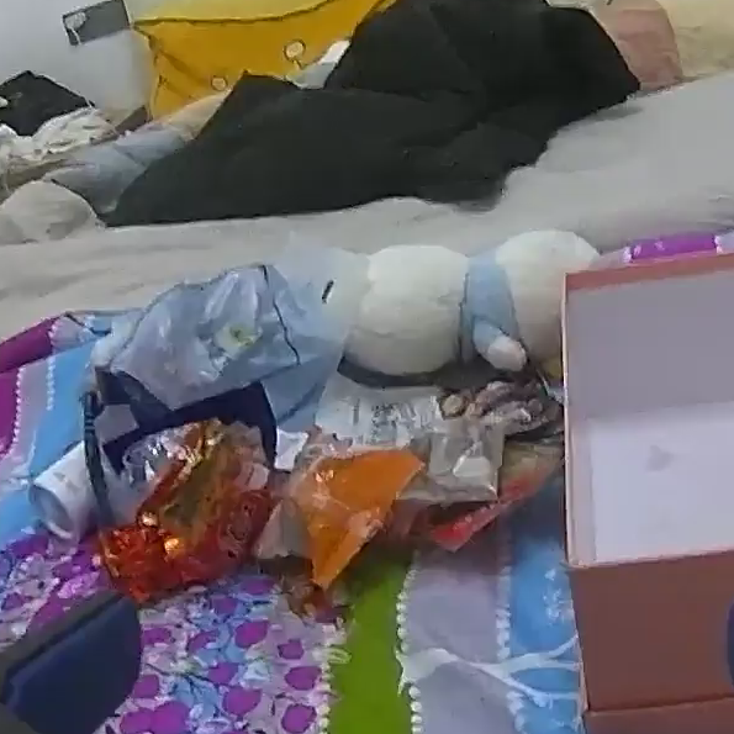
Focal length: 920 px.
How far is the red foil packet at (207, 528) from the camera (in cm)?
59.5
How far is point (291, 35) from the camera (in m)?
1.90
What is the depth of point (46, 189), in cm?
120.1
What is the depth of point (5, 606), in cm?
58.1
